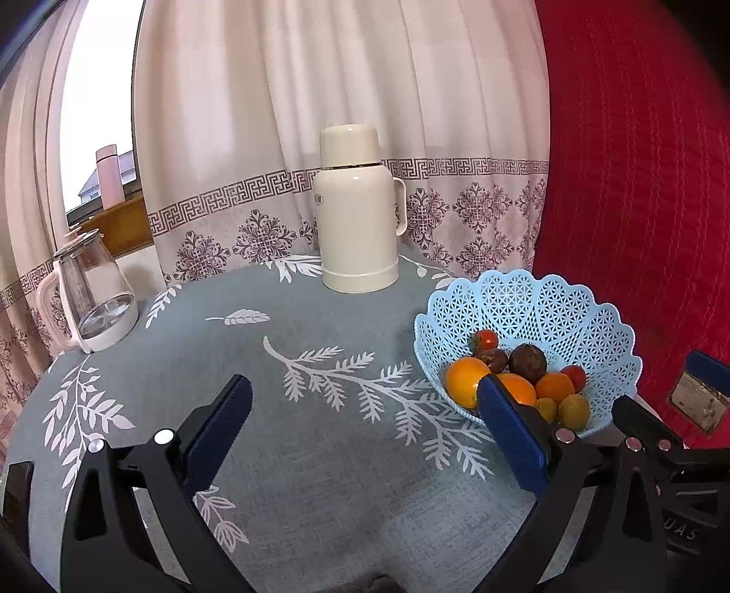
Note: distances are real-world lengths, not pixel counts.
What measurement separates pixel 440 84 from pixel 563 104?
60.6cm

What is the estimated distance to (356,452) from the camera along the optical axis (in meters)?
0.188

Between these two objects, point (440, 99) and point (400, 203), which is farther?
point (440, 99)

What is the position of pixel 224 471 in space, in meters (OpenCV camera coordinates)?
(-0.108, 0.136, 0.170)

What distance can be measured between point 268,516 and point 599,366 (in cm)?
30.4

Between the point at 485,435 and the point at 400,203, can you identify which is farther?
the point at 400,203

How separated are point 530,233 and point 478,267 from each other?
0.338 metres

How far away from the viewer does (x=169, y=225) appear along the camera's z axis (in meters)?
0.463

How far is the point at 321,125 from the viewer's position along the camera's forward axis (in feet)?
1.755

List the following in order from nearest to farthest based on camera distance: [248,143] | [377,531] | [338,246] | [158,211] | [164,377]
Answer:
[377,531] < [164,377] < [338,246] < [158,211] < [248,143]

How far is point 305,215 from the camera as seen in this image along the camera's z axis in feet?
1.966

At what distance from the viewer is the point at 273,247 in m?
0.595

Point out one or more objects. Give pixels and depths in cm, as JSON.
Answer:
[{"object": "oranges", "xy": [466, 381], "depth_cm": 18.2}, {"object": "basket", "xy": [525, 301], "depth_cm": 28.5}]

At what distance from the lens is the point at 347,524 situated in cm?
13.6

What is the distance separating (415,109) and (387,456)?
65.2cm

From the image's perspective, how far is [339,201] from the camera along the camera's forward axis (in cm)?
36.8

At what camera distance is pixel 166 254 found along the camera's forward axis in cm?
48.1

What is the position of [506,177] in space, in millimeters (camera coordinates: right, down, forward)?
(457, -386, 750)
